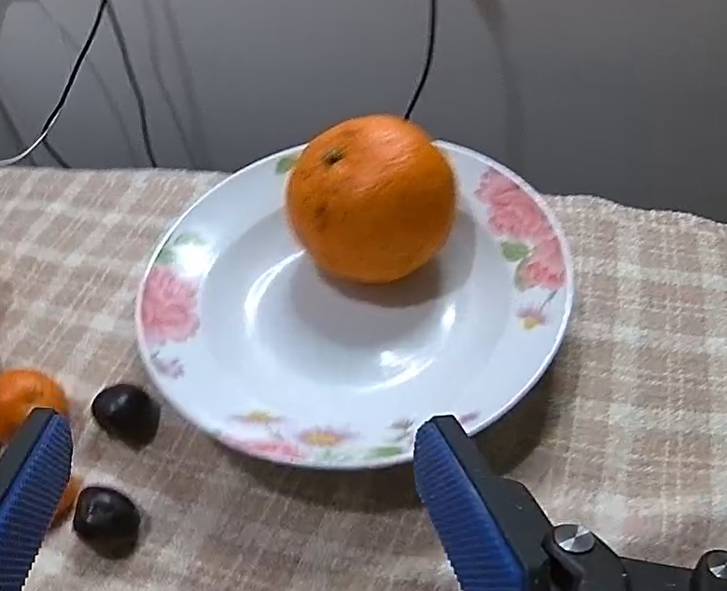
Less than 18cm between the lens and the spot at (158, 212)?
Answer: nope
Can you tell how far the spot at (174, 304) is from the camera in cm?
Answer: Looks like 23.0cm.
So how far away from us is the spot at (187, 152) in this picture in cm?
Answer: Maybe 52.8cm.
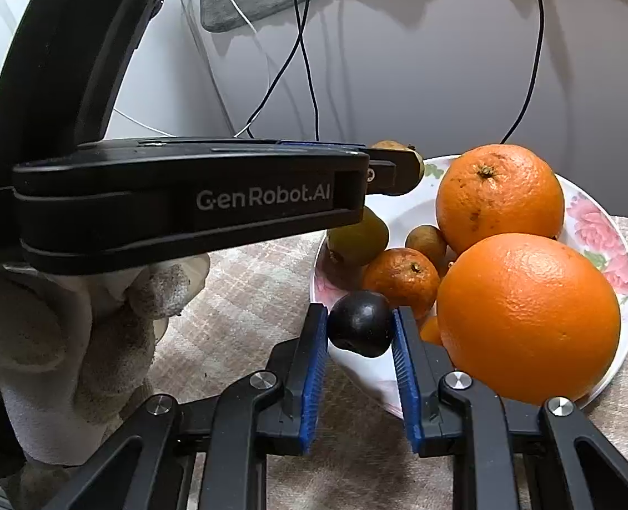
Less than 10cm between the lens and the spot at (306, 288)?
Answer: nope
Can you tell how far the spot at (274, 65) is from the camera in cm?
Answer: Looks like 42.7cm.
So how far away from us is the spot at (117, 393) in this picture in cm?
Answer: Maybe 9.0cm.
